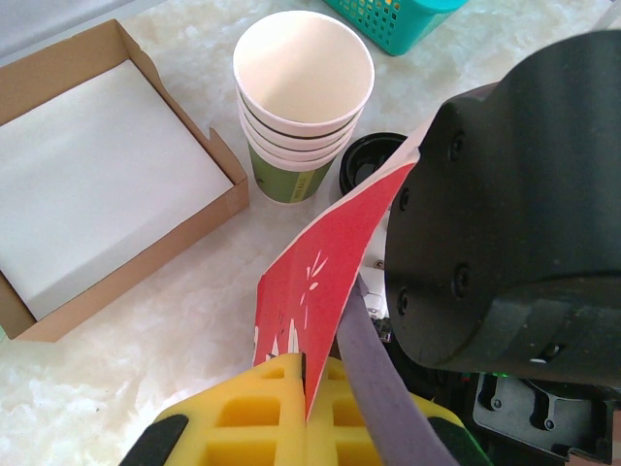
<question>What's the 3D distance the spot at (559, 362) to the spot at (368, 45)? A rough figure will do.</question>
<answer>45 centimetres.</answer>
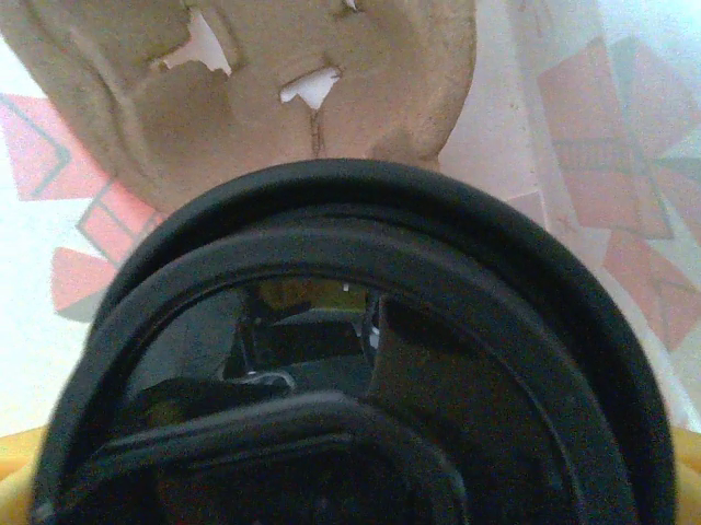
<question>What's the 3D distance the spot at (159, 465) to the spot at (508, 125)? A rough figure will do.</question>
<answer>16 centimetres.</answer>
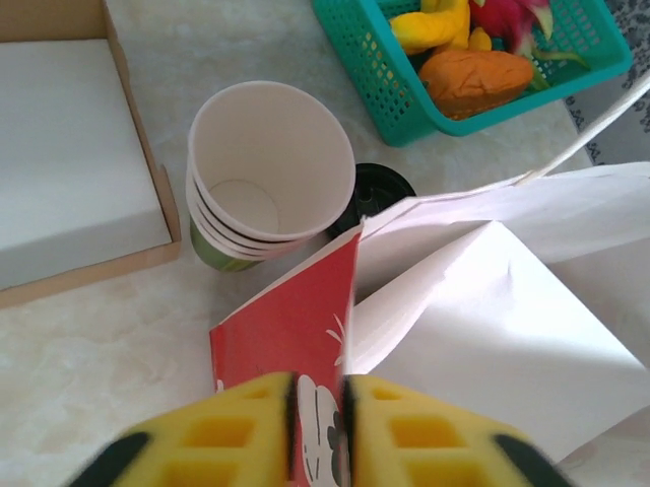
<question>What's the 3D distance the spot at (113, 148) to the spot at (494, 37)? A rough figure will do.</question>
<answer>46 centimetres.</answer>
